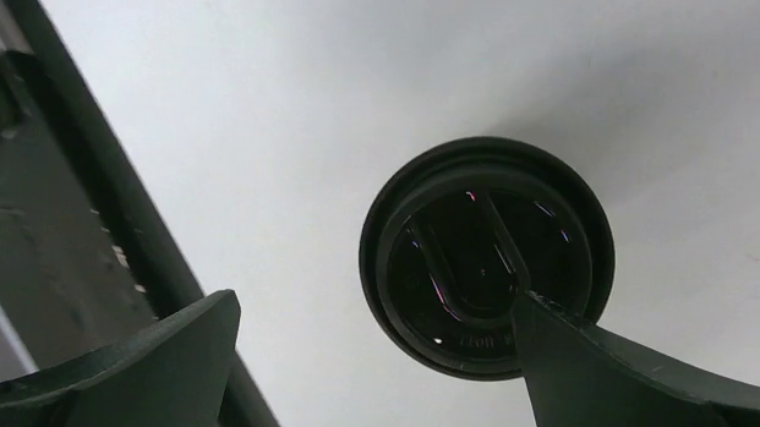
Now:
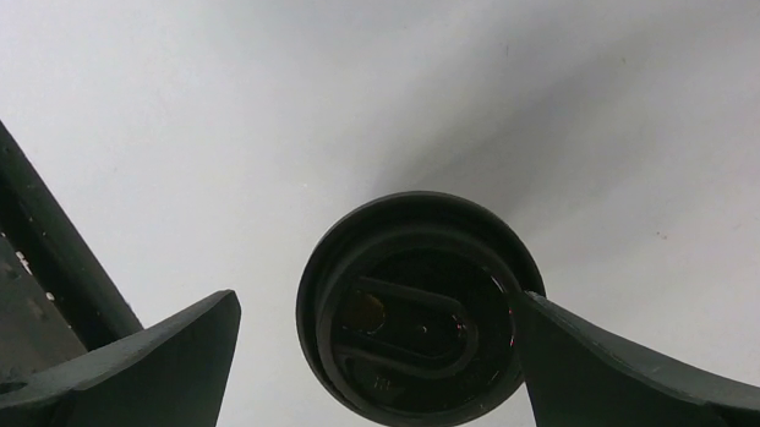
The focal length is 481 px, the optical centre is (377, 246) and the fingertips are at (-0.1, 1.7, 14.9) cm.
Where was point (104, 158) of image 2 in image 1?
[196, 162]
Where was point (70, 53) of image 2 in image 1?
[174, 67]
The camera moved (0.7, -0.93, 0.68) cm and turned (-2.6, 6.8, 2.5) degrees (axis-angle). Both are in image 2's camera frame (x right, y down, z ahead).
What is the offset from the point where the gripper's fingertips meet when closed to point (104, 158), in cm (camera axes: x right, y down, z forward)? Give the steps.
Same point in image 1: (196, 162)
Lens distortion: small, but the parallax is too slight for a reliable depth
Depth by eye: about 26.5 cm
Right of the camera: about -15.2 cm
Down from the camera: about -4.9 cm
Offset = (right, down, depth) - fingertips = (-15.2, -4.9, 26.5) - (-0.1, 1.7, 14.9) = (-15.1, -6.6, 11.6) cm
Would closing now pinch that exact spot? no
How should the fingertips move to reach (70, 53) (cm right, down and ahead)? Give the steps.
Same point in image 1: (174, 67)
Lens distortion: small, but the parallax is too slight for a reliable depth
Depth by eye: about 25.1 cm
Right of the camera: about -16.3 cm
Down from the camera: about -10.3 cm
Offset = (right, down, depth) - fingertips = (-16.3, -10.3, 25.1) - (-0.1, 1.7, 14.9) = (-16.2, -12.0, 10.2) cm
Would closing now pinch that exact spot? no
